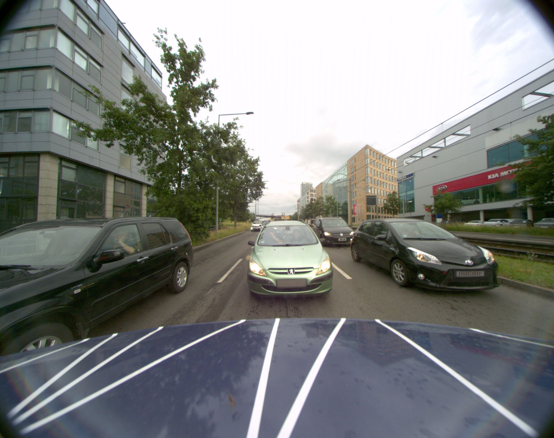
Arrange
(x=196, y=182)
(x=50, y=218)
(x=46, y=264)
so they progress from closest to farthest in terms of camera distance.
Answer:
(x=46, y=264), (x=196, y=182), (x=50, y=218)

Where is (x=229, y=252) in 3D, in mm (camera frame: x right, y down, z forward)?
(-2567, 1663, 10332)

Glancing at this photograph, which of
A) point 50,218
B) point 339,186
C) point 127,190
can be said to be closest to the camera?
point 50,218

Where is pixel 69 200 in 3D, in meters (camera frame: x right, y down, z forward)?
(-17.79, -1.75, 16.59)

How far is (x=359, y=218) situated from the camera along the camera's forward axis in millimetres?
64744

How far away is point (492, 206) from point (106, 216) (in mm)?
53162

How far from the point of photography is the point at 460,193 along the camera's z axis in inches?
1436

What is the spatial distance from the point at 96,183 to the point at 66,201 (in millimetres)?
3302

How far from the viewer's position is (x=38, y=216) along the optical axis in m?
15.0

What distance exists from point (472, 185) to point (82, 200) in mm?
54513

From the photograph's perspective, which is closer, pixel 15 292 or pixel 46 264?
pixel 15 292

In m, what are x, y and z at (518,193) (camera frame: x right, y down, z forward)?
(22.57, -2.59, 18.28)

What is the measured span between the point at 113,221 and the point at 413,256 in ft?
87.3

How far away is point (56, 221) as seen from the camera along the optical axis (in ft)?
51.4

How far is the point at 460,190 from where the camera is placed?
3654 centimetres

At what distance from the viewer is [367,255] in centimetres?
581

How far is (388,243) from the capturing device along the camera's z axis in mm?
4769

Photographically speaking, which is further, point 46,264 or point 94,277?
point 46,264

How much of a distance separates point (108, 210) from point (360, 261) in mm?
24700

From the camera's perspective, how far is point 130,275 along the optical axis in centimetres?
289

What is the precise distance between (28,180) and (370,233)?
24636mm

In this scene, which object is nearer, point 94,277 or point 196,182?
point 94,277

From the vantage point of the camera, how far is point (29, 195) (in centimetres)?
1525
